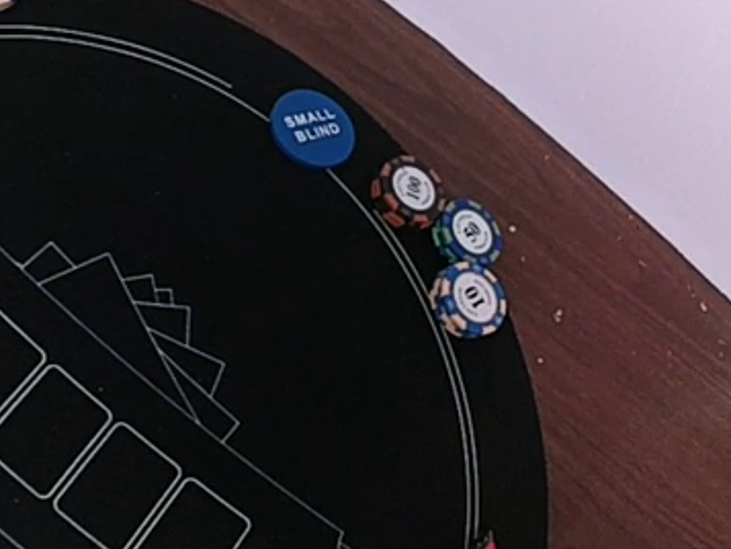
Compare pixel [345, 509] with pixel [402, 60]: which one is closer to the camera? pixel [345, 509]
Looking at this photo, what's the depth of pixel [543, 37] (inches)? about 16.9 in
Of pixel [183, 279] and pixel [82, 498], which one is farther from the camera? pixel [183, 279]
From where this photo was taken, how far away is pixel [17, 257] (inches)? about 10.5 in
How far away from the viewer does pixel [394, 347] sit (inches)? about 13.3 in
